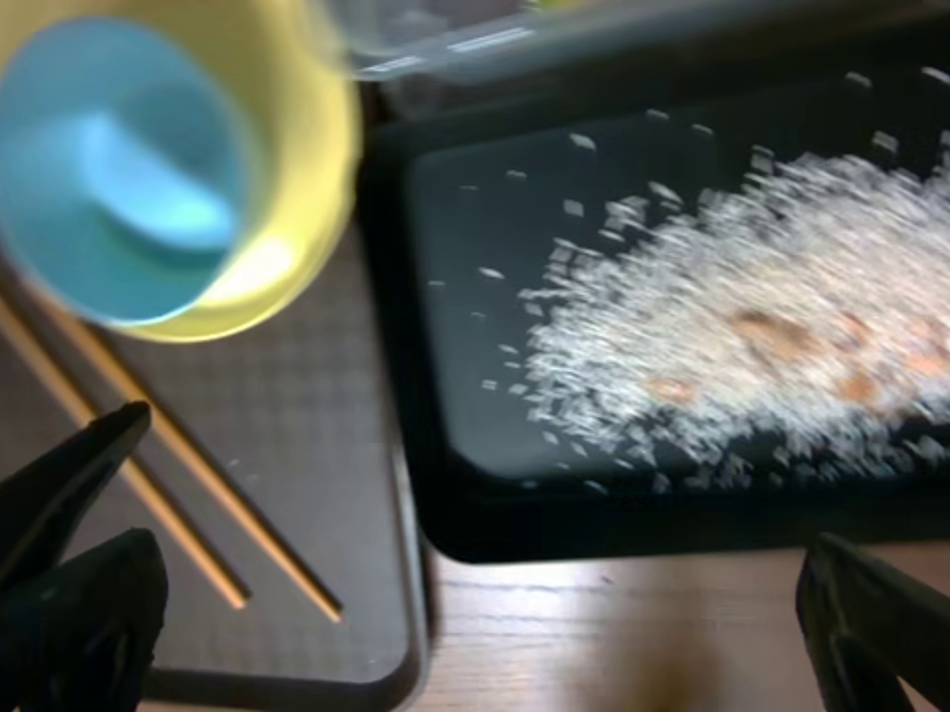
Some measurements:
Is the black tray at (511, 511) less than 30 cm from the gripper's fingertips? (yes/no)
Yes
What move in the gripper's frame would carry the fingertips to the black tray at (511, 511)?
1.7 cm to the right, 12.5 cm down, 17.7 cm forward
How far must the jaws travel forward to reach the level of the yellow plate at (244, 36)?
23.6 cm
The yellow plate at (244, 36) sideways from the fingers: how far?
10.1 cm to the left
